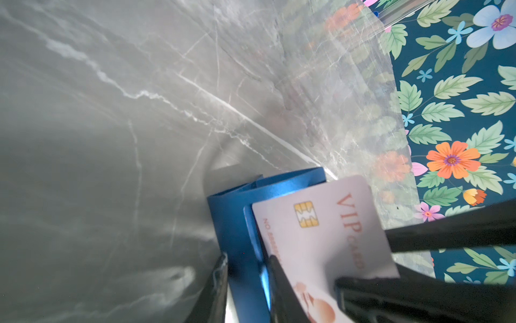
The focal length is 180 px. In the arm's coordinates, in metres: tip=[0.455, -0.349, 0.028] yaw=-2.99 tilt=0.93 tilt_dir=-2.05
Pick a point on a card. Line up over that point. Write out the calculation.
Card: at (321, 237)
Going straight down, the gripper lands at: (251, 264)
Gap right in the image ≈ 0.008 m
Gap up in the image ≈ 0.016 m
Image right, in the arm's axes = (cos(yaw), sin(yaw)) = (cos(-2.99), sin(-2.99)) = (-0.989, -0.151)
Image up, in the arm's axes = (-sin(yaw), cos(yaw)) = (0.151, -0.989)
Move = gap right * image right + gap up * image up = 0.008 * (-0.989, -0.151) + 0.016 * (0.151, -0.989) = (-0.005, -0.017) m
New position = tip + move = (0.455, -0.349) + (-0.005, -0.017) = (0.450, -0.366) m
Distance to move = sqrt((-0.005)^2 + (-0.017)^2) = 0.018 m
Lined up already (within 0.02 m)? 0.018 < 0.02, so yes
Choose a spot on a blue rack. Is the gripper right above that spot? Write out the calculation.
Blue rack: at (232, 223)
Going straight down, the gripper lands at: (251, 264)
Gap right in the image ≈ -0.017 m
Gap up in the image ≈ 0.021 m
Image right, in the arm's axes = (cos(yaw), sin(yaw)) = (cos(-2.99), sin(-2.99)) = (-0.989, -0.151)
Image up, in the arm's axes = (-sin(yaw), cos(yaw)) = (0.151, -0.989)
Move = gap right * image right + gap up * image up = -0.017 * (-0.989, -0.151) + 0.021 * (0.151, -0.989) = (0.020, -0.018) m
New position = tip + move = (0.455, -0.349) + (0.020, -0.018) = (0.475, -0.367) m
Distance to move = sqrt(0.020^2 + (-0.018)^2) = 0.027 m
Lined up (within 0.02 m)? 0.027 >= 0.02, so no
